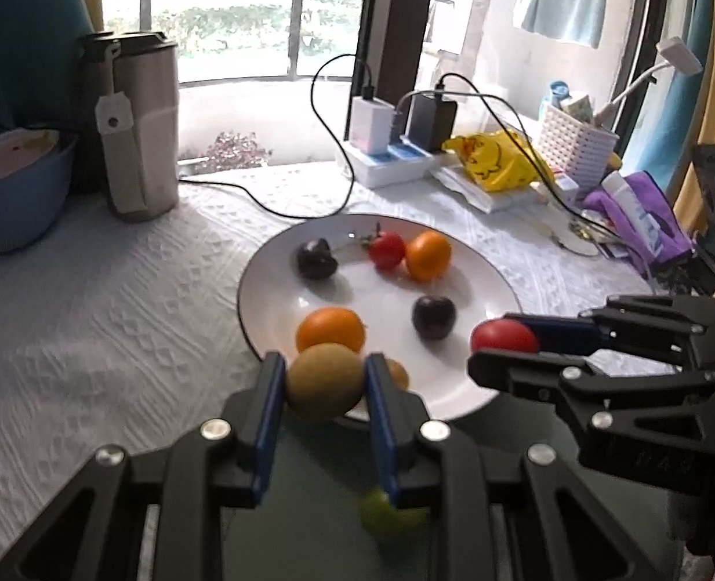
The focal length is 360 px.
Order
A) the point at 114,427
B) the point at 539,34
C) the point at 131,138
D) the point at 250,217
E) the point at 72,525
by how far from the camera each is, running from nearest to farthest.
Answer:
the point at 72,525
the point at 114,427
the point at 131,138
the point at 250,217
the point at 539,34

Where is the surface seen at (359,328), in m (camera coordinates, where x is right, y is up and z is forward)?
(0.001, -0.020, 0.185)

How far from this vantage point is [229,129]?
1.515 metres

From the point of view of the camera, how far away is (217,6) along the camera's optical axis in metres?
1.187

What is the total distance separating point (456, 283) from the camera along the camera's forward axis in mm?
257

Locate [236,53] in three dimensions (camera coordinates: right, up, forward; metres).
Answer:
(-0.579, 1.191, 1.418)

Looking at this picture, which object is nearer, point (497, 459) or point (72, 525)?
point (72, 525)

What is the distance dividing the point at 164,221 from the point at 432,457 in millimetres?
287

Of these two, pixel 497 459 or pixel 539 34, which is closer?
pixel 497 459

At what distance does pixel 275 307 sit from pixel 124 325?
3.96 inches

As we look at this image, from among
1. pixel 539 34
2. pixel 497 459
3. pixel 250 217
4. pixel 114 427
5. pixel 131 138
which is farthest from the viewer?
pixel 539 34

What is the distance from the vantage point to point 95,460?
0.057m

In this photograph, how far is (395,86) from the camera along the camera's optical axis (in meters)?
0.419

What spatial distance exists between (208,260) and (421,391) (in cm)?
17.7

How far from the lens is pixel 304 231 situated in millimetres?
251

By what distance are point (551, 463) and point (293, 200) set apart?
308 mm

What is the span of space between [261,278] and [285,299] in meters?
0.021

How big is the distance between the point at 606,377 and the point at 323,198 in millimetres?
290

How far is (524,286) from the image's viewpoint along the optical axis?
287mm

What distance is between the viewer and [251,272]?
0.209 metres

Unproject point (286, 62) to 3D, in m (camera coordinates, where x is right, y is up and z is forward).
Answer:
(-0.350, 1.202, 1.566)

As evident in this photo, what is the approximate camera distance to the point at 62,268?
208 mm

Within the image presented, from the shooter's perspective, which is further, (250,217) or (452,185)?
(452,185)
